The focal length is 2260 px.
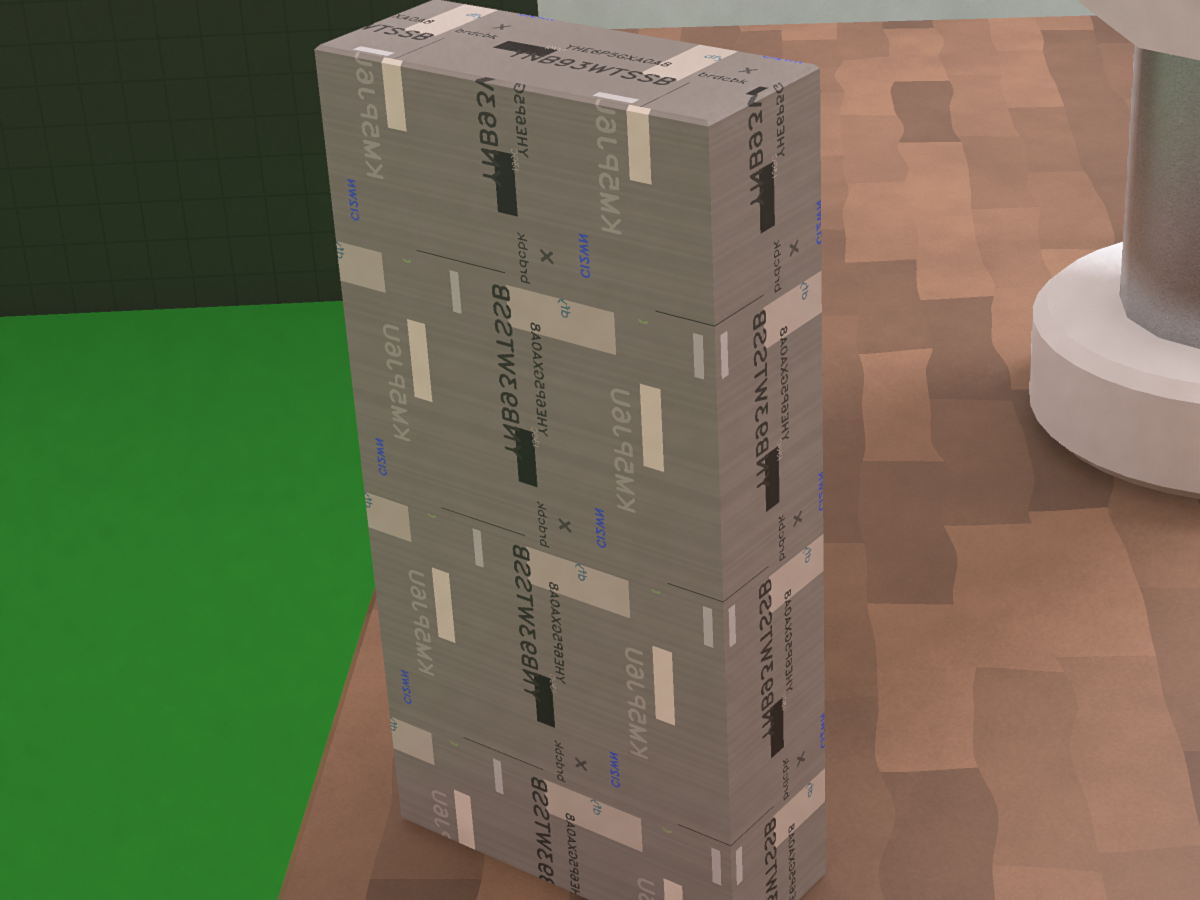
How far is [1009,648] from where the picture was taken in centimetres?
56.2

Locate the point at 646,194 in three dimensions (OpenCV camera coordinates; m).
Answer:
(0.008, -0.044, 0.393)

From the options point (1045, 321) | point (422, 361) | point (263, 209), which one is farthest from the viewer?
point (263, 209)

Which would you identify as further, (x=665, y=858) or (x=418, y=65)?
(x=665, y=858)

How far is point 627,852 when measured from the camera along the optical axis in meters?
0.468

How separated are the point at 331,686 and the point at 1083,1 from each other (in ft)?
5.865

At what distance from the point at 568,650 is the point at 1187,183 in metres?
0.253

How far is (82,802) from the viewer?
7.033 ft

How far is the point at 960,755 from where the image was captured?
1.716 ft

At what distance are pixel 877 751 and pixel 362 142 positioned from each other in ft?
0.636

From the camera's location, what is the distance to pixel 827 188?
847mm

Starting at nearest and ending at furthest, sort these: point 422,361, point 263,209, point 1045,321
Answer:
point 422,361
point 1045,321
point 263,209

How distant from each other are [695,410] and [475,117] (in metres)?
0.067

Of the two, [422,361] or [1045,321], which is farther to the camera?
[1045,321]

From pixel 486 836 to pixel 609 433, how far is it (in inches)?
4.60

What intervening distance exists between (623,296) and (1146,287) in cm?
27.4

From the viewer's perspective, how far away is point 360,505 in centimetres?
263.8

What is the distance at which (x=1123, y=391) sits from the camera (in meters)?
0.619

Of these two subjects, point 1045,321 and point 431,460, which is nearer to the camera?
point 431,460

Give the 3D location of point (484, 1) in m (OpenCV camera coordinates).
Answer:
(-0.152, -0.589, 2.976)

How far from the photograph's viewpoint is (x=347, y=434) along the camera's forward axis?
2.803 metres

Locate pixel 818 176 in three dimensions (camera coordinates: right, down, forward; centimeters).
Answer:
(4.0, -5.0, 41.2)

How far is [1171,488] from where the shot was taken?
622 millimetres
